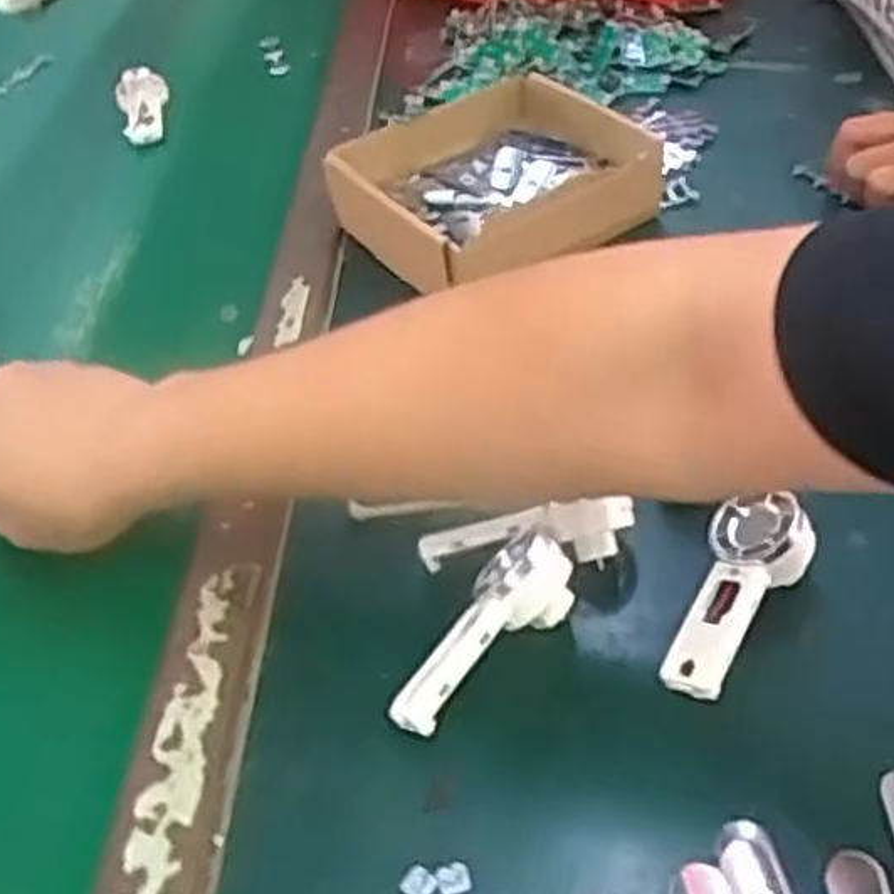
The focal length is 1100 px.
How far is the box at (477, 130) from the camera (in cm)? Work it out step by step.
Endpoints: (337, 224), (656, 136)
Real size ≈ 20.8 cm
Size in the image = √((656 − 337)² + (224 − 136)²) = 331 px
Distance from the camera = focal length × real size ÷ size in the image = 1100 × 20.8 ÷ 331 = 69.1 cm
